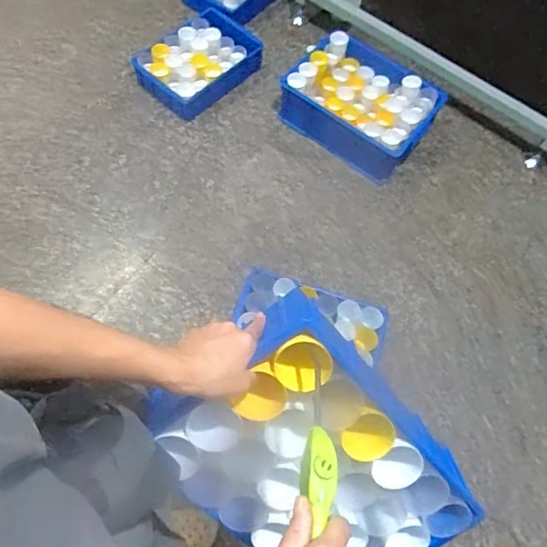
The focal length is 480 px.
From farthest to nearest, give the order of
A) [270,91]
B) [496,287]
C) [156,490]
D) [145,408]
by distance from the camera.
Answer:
[270,91] → [496,287] → [145,408] → [156,490]

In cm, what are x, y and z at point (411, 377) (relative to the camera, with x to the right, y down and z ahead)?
(37.9, 28.5, 132.3)

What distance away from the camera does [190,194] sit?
1.507 meters

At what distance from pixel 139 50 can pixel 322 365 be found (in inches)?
59.29

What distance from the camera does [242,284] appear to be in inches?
54.61

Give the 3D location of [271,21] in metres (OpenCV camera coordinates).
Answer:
(-0.006, -0.947, 1.813)

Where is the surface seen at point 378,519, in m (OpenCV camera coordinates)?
(0.135, 0.315, 0.619)

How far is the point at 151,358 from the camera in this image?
0.415m

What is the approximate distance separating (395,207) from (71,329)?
1.308 m

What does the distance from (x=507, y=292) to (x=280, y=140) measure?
864 mm

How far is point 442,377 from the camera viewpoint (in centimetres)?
132.6

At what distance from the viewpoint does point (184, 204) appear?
1.493 meters

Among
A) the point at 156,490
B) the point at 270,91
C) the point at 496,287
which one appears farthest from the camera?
the point at 270,91

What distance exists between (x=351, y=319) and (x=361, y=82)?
0.804 meters

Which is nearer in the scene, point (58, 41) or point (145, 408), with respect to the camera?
point (145, 408)

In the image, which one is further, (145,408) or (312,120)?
(312,120)

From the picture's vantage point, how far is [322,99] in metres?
1.594

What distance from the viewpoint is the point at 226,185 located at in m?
1.532

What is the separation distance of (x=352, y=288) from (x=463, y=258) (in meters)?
0.367

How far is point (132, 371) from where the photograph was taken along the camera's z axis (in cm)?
40.7

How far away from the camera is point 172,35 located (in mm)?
1642

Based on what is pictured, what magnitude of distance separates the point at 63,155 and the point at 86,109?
0.204m

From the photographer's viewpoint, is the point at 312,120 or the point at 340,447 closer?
the point at 340,447
